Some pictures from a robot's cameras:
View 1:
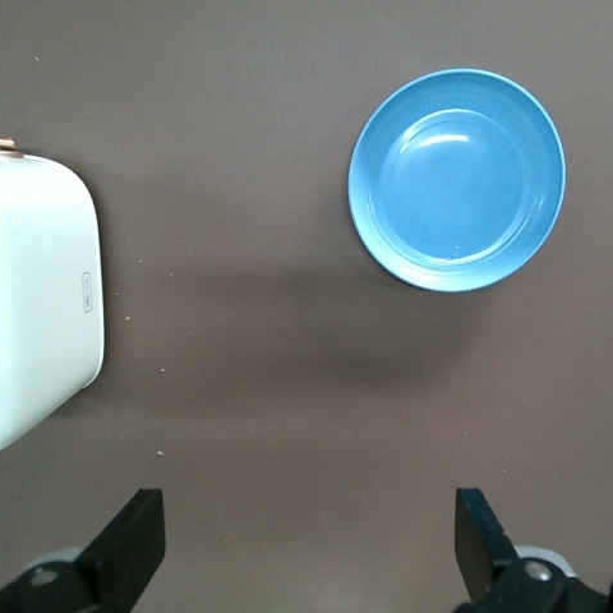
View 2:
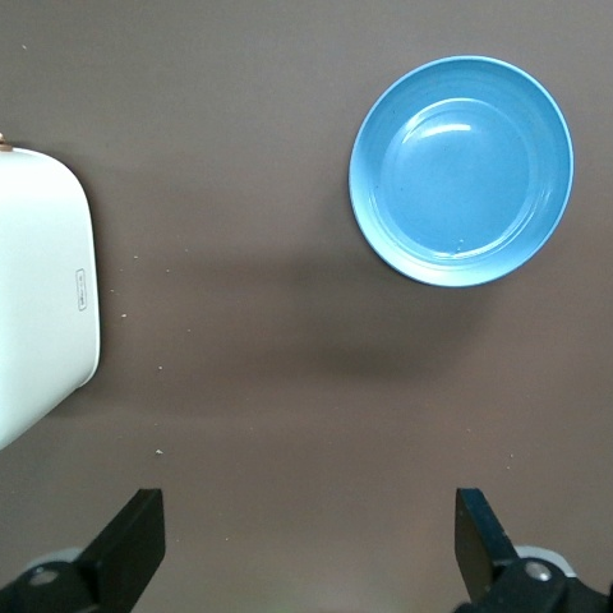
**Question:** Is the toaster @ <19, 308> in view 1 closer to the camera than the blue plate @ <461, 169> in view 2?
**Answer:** yes

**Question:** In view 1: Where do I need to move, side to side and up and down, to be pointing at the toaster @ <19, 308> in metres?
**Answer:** 0.227 left, then 0.047 up

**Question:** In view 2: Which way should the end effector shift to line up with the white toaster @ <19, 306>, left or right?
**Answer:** left

